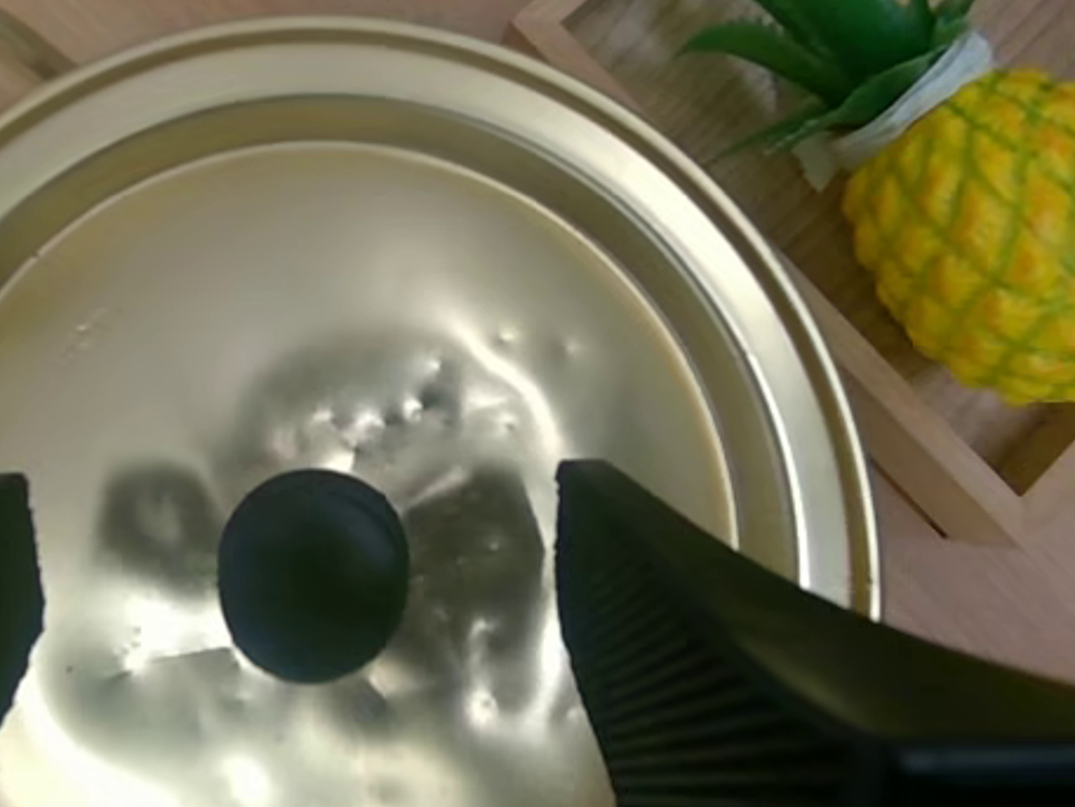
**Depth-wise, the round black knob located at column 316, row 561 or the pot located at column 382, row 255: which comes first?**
The round black knob.

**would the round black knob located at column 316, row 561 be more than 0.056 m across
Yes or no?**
No.

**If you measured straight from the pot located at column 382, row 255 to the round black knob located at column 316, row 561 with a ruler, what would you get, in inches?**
Around 2 in.

